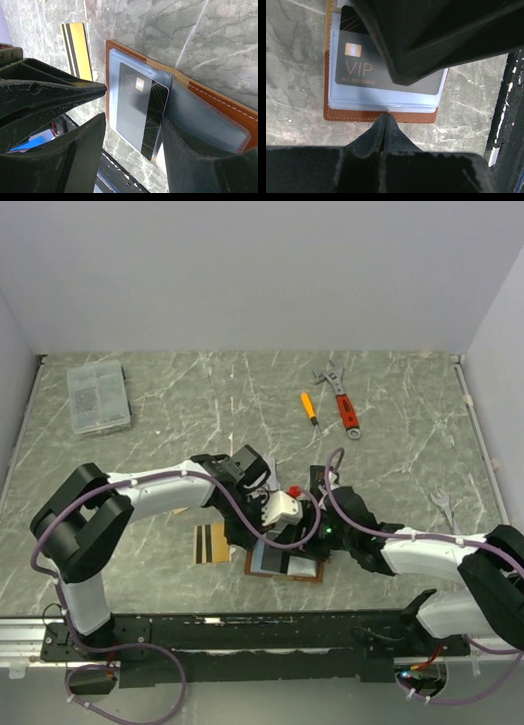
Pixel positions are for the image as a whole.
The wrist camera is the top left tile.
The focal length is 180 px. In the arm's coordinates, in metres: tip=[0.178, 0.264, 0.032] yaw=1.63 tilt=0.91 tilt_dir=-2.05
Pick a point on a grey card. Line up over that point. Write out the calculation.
Grey card: pixel (138, 104)
Where the gripper would land: (141, 113)
Error right in the picture ≈ -0.005 m
Error up in the picture ≈ 0.007 m
Picture right, in the arm's axes = (cos(yaw), sin(yaw)) = (cos(1.63), sin(1.63)) = (-0.059, 0.998)
Picture up, in the arm's axes = (-sin(yaw), cos(yaw)) = (-0.998, -0.059)
Move = error right × picture right + error up × picture up = -0.005 × (-0.059, 0.998) + 0.007 × (-0.998, -0.059) = (-0.007, -0.005) m
Target = tip + move = (0.178, 0.264) + (-0.007, -0.005) = (0.171, 0.259) m
Distance to move = √((-0.007)² + (-0.005)²) = 0.009 m
Lined up before moving (within 0.02 m)? 0.009 < 0.02, so yes
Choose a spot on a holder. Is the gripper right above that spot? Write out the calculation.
Holder: pixel (247, 120)
Where the gripper would land: (141, 113)
Error right in the picture ≈ 0.077 m
Error up in the picture ≈ 0.025 m, after correcting for the viewing angle (in raw pixels, the point is below the landing spot)
Picture right, in the arm's axes = (cos(yaw), sin(yaw)) = (cos(1.63), sin(1.63)) = (-0.059, 0.998)
Picture up, in the arm's axes = (-sin(yaw), cos(yaw)) = (-0.998, -0.059)
Move = error right × picture right + error up × picture up = 0.077 × (-0.059, 0.998) + 0.025 × (-0.998, -0.059) = (-0.029, 0.075) m
Target = tip + move = (0.178, 0.264) + (-0.029, 0.075) = (0.149, 0.339) m
Distance to move = √((-0.029)² + 0.075²) = 0.080 m
Lined up (within 0.02 m)? 0.080 ≥ 0.02, so no
